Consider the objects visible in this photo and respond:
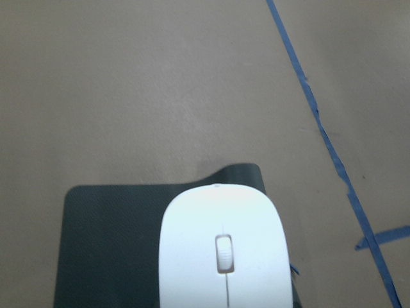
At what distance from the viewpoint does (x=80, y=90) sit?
28.6cm

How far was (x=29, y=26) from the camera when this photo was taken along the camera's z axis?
30.8 cm

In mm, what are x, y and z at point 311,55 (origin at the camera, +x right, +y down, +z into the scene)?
(128, -122, 361)

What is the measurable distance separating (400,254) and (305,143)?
13.2cm

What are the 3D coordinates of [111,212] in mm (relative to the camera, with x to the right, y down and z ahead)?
(-76, 46, 241)

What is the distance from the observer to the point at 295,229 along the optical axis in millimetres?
264

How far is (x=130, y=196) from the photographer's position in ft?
0.819

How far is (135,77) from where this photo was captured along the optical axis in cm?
30.3

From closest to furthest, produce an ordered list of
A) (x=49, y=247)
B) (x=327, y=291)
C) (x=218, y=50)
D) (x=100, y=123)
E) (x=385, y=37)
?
(x=49, y=247) < (x=327, y=291) < (x=100, y=123) < (x=218, y=50) < (x=385, y=37)

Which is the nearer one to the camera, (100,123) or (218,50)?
(100,123)

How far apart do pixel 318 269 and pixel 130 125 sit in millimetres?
209

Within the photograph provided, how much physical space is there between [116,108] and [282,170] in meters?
0.170

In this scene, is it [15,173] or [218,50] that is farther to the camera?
[218,50]

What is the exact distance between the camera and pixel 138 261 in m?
0.229

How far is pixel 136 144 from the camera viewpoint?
0.272m

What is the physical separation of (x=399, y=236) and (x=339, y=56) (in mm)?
221

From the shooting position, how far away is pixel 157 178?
0.262 meters
